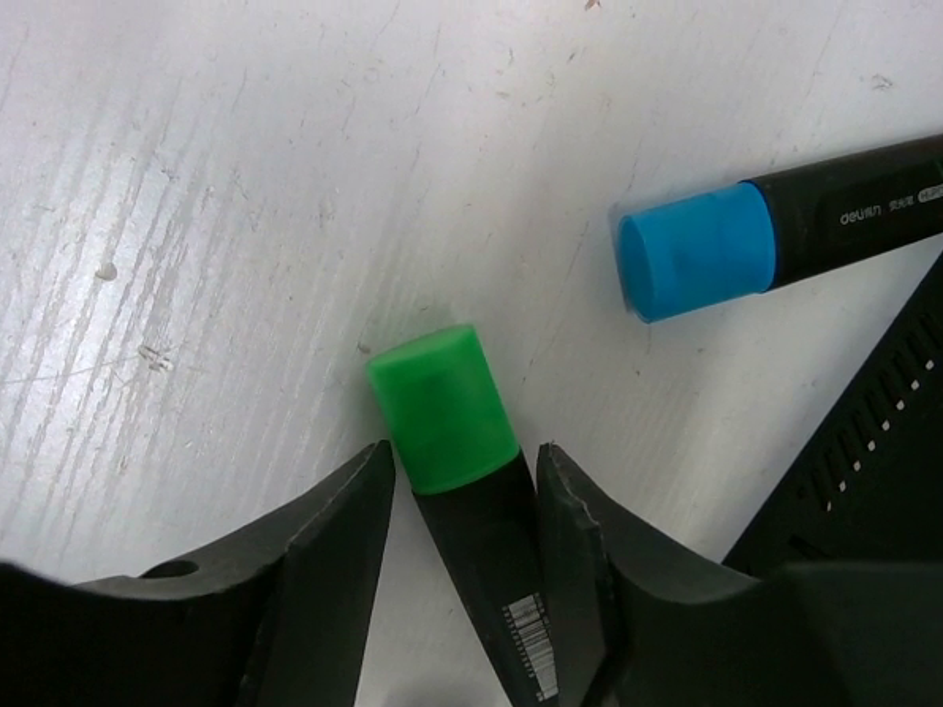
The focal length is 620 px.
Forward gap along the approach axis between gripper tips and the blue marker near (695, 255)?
1.1 inches
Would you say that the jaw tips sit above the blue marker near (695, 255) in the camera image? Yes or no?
no
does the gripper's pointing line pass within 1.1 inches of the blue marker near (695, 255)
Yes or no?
no
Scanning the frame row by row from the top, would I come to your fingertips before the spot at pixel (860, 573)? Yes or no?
yes
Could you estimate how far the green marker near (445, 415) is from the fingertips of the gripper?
0.8 inches
